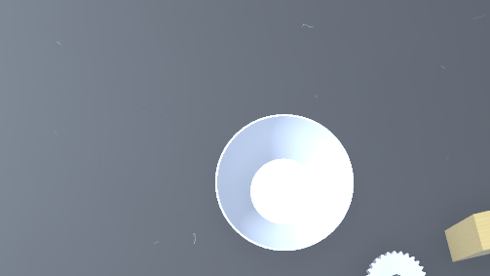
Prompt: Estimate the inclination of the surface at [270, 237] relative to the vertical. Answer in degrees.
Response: 29 degrees.

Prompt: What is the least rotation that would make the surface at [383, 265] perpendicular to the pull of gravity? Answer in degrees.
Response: 0 degrees.

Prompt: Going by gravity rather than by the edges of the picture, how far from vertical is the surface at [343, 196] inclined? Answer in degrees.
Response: 25 degrees.

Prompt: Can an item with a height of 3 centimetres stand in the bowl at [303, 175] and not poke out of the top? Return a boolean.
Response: True

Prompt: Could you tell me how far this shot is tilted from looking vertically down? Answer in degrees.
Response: 13 degrees.

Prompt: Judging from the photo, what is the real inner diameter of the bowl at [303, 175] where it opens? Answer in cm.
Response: 12 centimetres.

